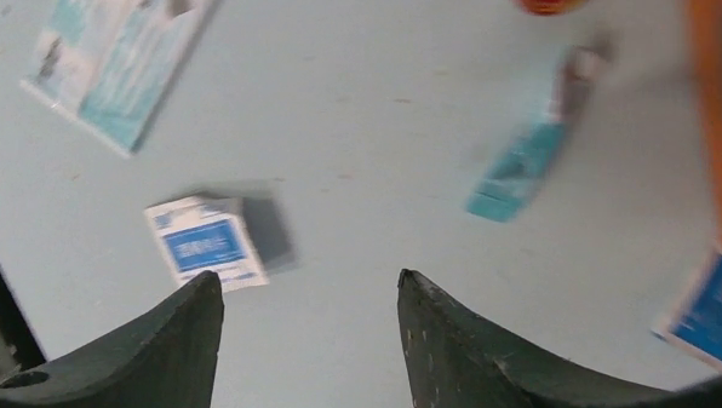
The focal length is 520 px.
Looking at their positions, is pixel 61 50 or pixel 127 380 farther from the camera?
pixel 61 50

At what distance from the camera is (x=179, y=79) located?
0.716 feet

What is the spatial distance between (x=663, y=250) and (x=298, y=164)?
0.157 m

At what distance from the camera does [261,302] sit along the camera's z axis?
247 millimetres

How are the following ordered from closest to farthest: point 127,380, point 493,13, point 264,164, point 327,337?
point 127,380 → point 493,13 → point 264,164 → point 327,337

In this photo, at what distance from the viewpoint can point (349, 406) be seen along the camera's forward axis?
0.261 m

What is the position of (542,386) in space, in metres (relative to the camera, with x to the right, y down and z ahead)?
(0.023, 0.024, 0.070)

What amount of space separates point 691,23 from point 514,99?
0.208 feet

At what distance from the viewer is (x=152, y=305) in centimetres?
25.2

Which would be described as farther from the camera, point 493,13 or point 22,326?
point 22,326

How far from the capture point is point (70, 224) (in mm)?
242

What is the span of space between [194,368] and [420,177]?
0.458ft

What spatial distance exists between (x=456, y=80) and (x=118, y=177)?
0.511 ft

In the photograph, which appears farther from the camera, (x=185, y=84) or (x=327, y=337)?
(x=327, y=337)

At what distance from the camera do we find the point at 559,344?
244 millimetres

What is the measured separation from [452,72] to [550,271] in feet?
0.316

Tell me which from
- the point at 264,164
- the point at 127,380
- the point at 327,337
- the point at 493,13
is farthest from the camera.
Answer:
the point at 327,337

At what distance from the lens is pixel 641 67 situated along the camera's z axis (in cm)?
20.8

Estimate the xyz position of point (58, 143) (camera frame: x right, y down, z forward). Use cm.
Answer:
(-14.0, -2.8, 22.9)

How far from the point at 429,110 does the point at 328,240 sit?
71mm

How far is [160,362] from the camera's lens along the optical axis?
84mm

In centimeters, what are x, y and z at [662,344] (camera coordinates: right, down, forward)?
(13.2, 6.2, 24.1)

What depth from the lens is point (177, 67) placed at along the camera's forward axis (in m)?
0.216
